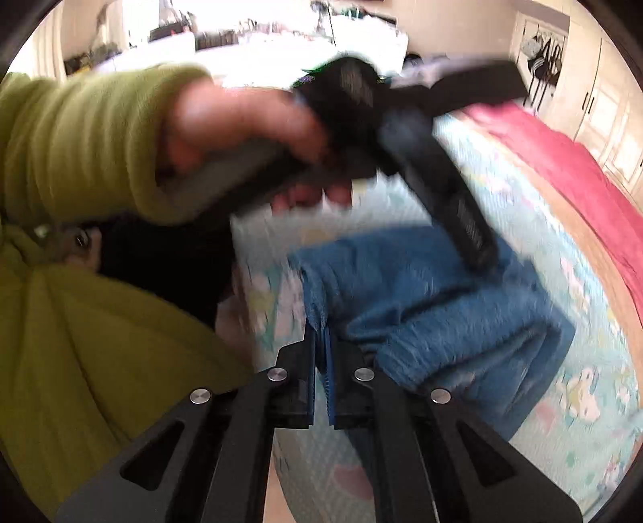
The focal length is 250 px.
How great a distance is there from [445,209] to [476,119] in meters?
0.851

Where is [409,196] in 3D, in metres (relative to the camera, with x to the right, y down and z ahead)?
(0.108, -0.082, 0.272)

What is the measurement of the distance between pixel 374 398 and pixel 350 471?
0.101 metres

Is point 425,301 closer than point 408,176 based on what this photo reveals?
No

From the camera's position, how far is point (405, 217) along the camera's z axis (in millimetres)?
246

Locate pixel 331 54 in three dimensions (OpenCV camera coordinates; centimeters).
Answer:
(8.0, -136.0, 115.7)

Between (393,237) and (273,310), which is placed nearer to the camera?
(393,237)

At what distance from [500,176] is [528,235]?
17.1 cm

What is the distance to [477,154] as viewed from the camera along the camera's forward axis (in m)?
0.411

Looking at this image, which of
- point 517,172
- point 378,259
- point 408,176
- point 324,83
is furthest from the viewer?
point 517,172

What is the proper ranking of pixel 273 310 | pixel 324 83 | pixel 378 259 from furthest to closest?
pixel 273 310, pixel 378 259, pixel 324 83

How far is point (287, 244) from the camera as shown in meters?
0.219

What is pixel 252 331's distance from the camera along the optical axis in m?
0.199

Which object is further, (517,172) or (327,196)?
(517,172)

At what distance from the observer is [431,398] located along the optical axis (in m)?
0.064

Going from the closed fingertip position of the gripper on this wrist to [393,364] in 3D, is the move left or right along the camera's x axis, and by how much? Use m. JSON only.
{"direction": "right", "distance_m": 0.037}

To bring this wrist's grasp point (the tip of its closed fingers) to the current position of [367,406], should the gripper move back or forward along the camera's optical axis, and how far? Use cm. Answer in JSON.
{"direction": "back", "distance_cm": 6.1}

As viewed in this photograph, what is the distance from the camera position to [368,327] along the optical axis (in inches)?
5.03

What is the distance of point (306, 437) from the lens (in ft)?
0.445

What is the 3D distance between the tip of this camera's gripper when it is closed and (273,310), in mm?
72

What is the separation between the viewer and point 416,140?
0.083 metres

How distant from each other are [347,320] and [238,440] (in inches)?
3.55

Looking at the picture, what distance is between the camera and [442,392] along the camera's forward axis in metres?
0.065

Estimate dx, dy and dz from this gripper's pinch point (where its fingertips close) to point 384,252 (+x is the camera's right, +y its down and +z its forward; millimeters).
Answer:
(40, -45, 22)

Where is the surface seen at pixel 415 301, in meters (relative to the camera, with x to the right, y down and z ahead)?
(0.054, 0.020, 0.129)

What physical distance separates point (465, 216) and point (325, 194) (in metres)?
0.075
